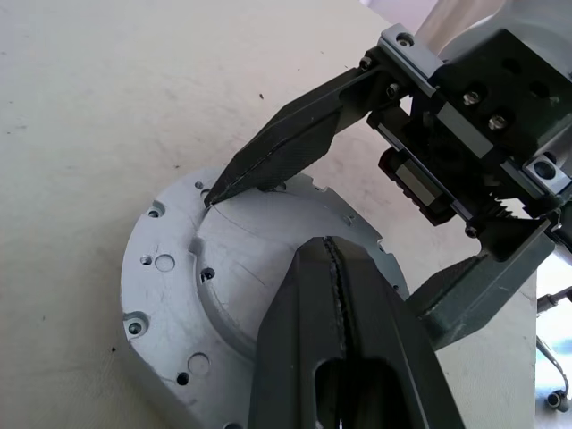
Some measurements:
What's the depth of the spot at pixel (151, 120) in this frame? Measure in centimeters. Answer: Close to 17.3 cm.
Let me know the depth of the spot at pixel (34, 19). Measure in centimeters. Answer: Approximately 17.8 cm.
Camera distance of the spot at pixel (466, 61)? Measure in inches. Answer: Around 4.1 in.
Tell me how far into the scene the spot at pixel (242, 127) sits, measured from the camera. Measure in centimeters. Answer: The depth is 20.1 cm.
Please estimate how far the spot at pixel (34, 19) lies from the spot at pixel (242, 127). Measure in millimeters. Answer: About 120 mm, straight-line.
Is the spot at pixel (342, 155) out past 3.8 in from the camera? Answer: yes
